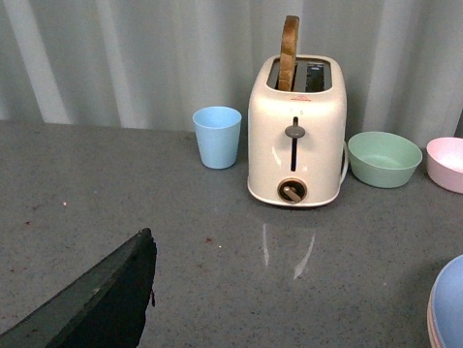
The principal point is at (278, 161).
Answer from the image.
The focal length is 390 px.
**What are the camera-frame x, y, z coordinates of the blue cup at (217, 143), in meters? The axes are x right, y down, z forward.**
(-0.098, -0.029, 0.620)

**What translation vector, in meters, points from the camera to the toaster? Axes: x right, y down, z forward.**
(0.022, -0.046, 0.477)

